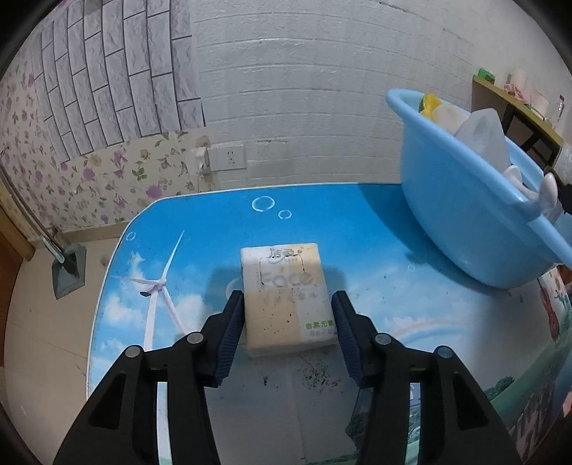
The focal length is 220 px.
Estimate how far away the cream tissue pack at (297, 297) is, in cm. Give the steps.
Physical size ≈ 4.3 cm
Opposite edges: (245, 302), (329, 295)
Apparent size = √((329 - 245)² + (302 - 295)²) = 84 px
Distance from the camera = focal length · physical size / apparent size = 220 · 4.3 / 84 = 11.3 cm
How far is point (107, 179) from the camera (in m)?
0.599
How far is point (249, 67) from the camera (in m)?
0.428
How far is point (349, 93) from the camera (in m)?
0.507
